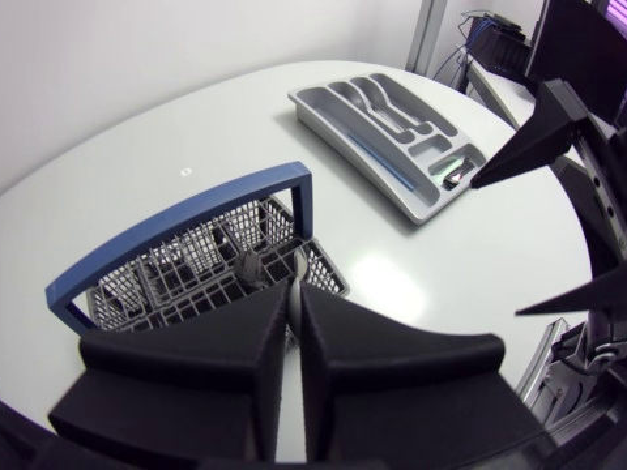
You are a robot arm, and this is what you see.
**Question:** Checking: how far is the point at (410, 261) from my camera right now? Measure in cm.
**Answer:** 41.6 cm.

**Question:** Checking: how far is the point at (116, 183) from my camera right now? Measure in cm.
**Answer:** 44.4 cm.

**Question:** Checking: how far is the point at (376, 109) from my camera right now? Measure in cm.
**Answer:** 62.9 cm.

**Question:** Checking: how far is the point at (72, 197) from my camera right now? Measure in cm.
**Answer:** 41.4 cm.

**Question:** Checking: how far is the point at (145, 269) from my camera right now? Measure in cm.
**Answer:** 24.7 cm.

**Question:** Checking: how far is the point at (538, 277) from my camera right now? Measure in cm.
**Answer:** 41.8 cm.

